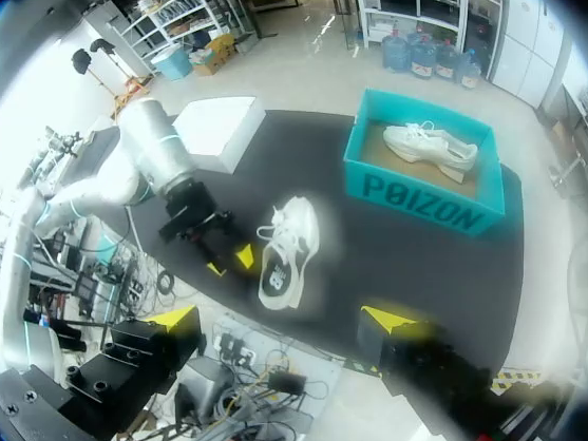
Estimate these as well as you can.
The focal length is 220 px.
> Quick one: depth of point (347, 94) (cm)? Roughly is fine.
Roughly 176cm from the viewpoint.
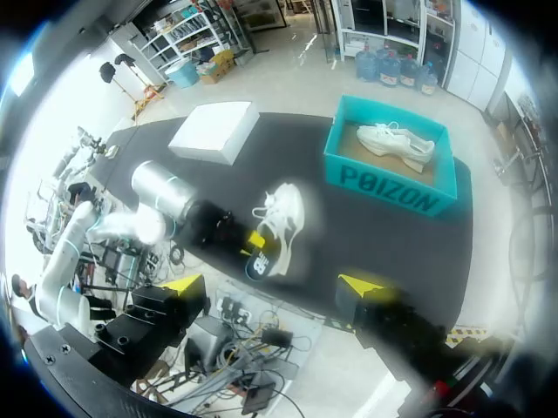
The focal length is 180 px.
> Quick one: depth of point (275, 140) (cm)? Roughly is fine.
Roughly 71cm from the viewpoint.
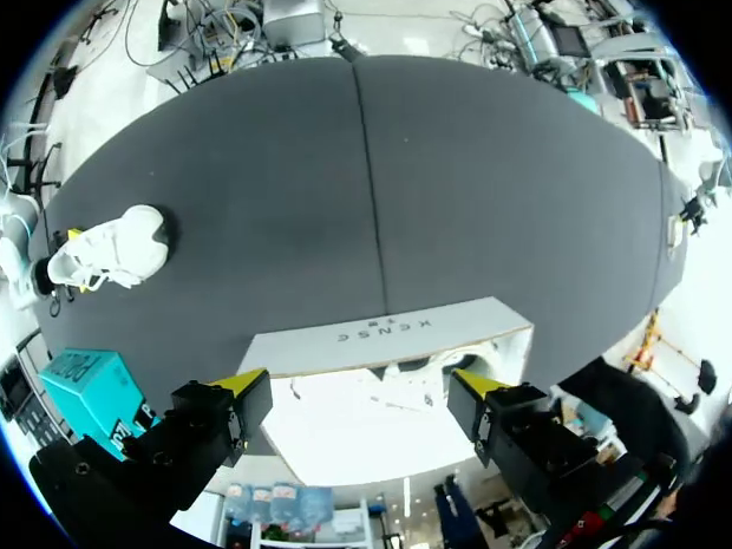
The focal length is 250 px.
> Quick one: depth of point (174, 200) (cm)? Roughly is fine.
Roughly 26cm from the viewpoint.
